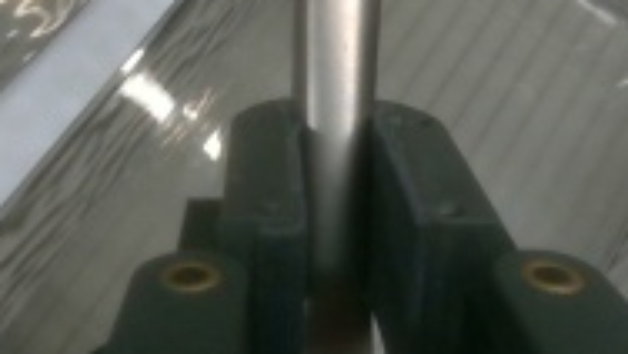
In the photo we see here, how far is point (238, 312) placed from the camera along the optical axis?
6.4cm

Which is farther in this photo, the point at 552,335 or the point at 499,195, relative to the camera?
the point at 499,195

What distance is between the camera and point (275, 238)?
0.071 meters

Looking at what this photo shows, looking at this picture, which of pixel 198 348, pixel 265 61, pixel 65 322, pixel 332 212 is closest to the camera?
pixel 198 348

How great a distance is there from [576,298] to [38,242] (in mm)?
152

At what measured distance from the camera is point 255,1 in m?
0.241

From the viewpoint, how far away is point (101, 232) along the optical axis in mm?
226

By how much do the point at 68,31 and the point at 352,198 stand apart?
17.9 cm

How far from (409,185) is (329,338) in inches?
0.96

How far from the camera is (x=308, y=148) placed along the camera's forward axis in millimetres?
87

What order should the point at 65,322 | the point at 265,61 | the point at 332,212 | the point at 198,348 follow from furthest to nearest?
the point at 265,61 > the point at 65,322 > the point at 332,212 > the point at 198,348

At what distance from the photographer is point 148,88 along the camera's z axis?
0.186 m

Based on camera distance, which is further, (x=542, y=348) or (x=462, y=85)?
(x=462, y=85)

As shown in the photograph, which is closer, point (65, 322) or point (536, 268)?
point (536, 268)

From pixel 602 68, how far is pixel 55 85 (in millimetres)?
194

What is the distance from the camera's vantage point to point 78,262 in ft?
0.732

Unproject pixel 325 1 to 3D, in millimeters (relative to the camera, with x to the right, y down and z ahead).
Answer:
(1, -21, 84)

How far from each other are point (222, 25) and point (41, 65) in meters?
0.065

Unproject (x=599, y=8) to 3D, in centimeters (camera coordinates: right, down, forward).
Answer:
(10.6, -6.3, 27.2)

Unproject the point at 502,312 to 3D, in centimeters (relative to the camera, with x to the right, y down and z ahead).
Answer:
(1.7, 1.2, 6.7)

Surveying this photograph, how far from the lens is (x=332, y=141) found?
0.086 metres

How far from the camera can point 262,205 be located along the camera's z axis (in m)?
0.073

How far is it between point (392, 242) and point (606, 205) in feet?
0.655
